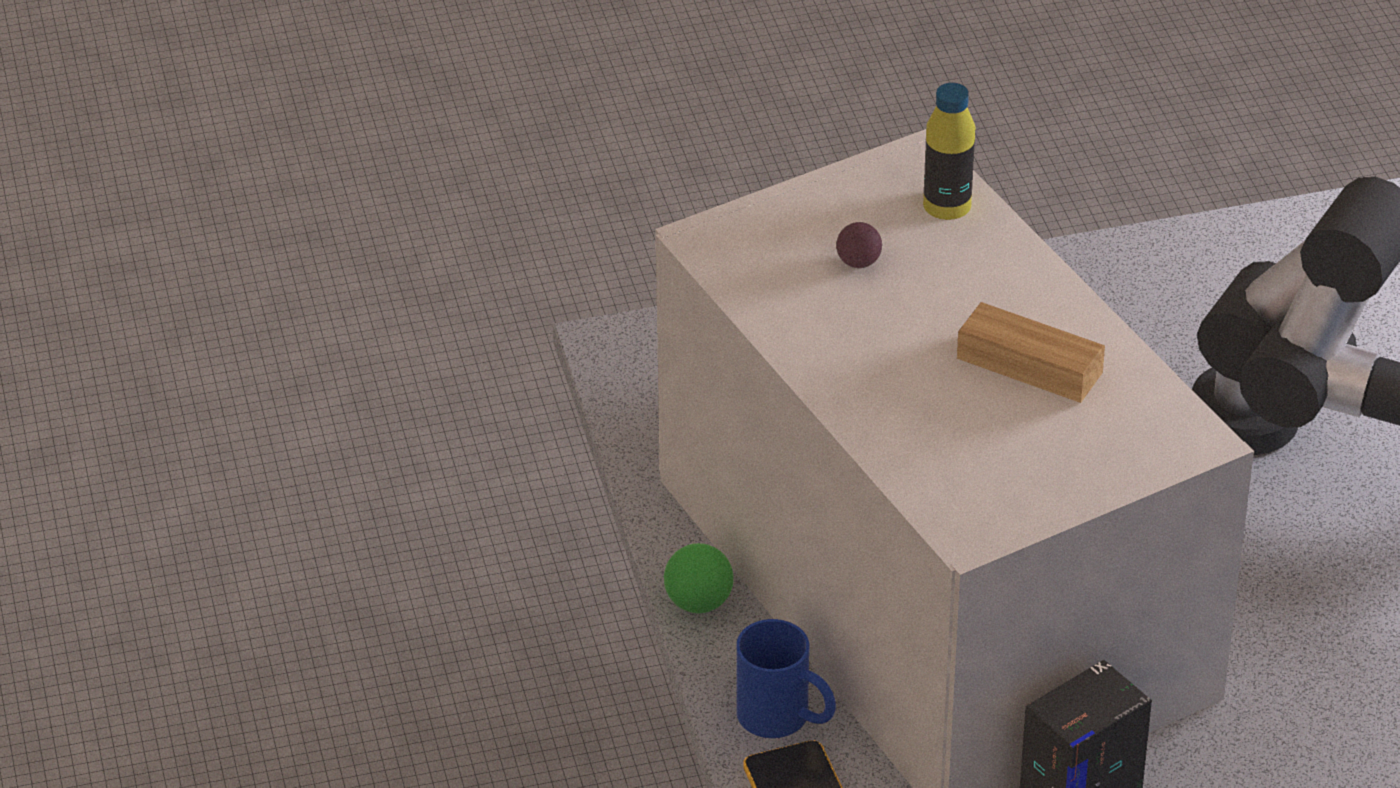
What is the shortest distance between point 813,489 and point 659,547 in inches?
12.21

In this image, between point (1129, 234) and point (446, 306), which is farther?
point (446, 306)

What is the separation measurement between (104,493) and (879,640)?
1725mm

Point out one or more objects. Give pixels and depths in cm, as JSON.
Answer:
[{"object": "block", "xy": [1030, 352], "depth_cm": 348.9}, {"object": "bottle", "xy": [949, 154], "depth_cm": 362.8}]

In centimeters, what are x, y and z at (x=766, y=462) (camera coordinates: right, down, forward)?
(6.1, 6.3, 361.9)

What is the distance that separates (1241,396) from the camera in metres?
3.877

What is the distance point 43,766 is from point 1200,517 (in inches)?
68.00

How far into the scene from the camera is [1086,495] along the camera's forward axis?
340.3 centimetres

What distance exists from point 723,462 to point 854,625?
0.239 meters

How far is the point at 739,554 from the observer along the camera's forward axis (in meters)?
3.760

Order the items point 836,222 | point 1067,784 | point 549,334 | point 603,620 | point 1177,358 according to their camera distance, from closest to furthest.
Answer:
point 1067,784 < point 836,222 < point 1177,358 < point 603,620 < point 549,334

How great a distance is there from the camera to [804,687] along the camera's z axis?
3602 mm

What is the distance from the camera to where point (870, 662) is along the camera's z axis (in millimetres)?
3564

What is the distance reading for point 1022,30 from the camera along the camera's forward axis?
5693 mm

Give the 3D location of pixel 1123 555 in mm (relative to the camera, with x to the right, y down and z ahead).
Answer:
(372, 142, 3436)

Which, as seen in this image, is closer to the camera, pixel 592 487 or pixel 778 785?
pixel 778 785

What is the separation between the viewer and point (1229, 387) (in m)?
3.878

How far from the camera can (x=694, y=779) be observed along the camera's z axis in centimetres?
461.6
